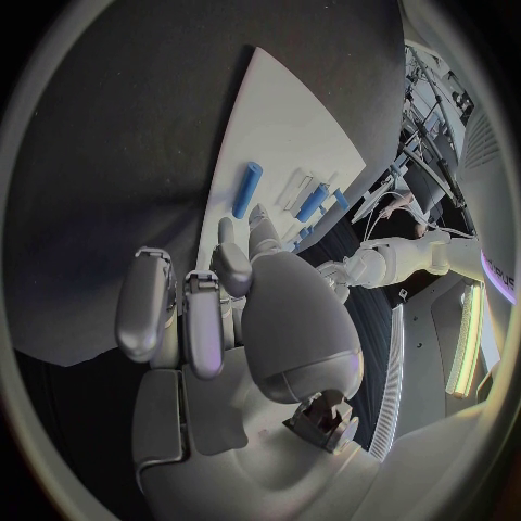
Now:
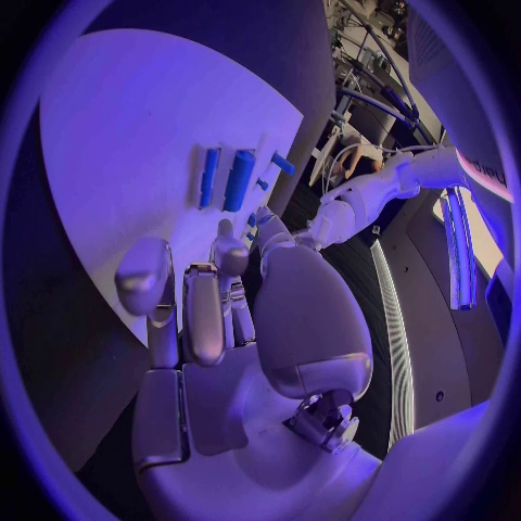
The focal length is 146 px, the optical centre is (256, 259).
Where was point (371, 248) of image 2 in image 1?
[394, 309]
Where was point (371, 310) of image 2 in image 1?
[375, 369]
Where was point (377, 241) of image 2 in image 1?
[400, 305]
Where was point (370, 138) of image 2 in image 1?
[419, 200]
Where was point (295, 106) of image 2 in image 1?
[361, 156]
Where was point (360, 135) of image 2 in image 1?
[411, 193]
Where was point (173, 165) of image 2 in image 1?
[282, 174]
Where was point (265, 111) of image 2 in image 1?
[342, 158]
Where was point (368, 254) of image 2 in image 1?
[388, 313]
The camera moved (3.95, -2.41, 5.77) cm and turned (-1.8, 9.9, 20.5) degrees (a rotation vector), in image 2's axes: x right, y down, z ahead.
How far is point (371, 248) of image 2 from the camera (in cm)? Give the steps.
In image 1: (394, 309)
Lens distortion: too large to triangulate
Depth ≈ 260.1 cm
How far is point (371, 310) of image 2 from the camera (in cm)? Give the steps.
In image 1: (375, 369)
Lens distortion: too large to triangulate
Depth ≈ 151.7 cm
